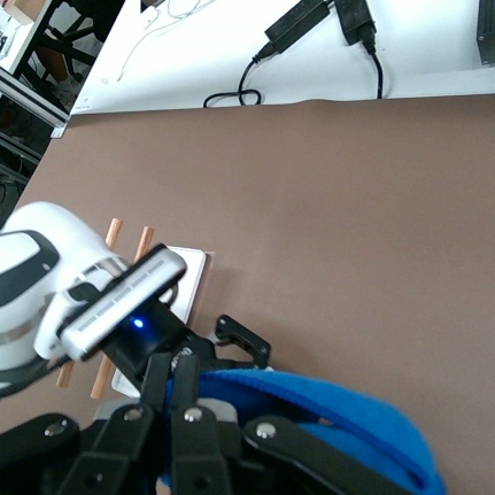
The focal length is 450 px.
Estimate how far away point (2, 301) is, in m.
0.357
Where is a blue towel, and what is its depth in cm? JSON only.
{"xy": [370, 431], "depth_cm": 15.4}
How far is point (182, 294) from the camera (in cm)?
70.6
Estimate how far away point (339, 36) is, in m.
0.732
